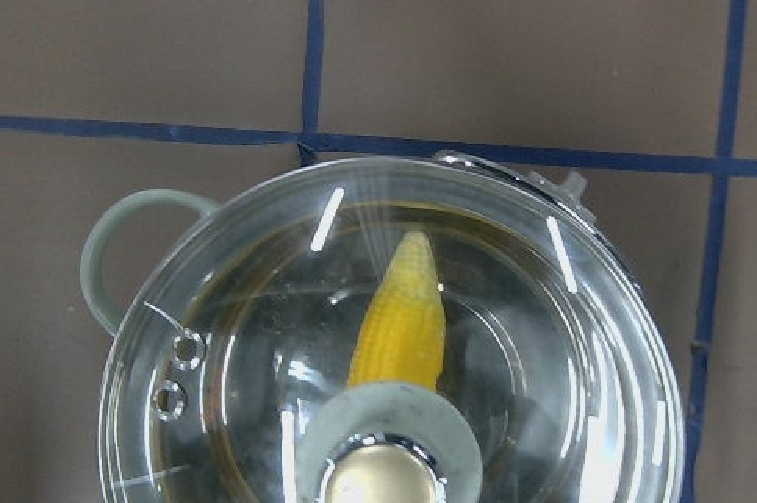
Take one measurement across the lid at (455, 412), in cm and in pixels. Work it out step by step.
Real size ≈ 24.1 cm
Opposite edges: (100, 412), (681, 412)
Size in pixels = 681 − 100 = 581 px
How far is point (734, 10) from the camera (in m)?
0.414
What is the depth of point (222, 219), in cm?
29.5
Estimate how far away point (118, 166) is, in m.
0.427
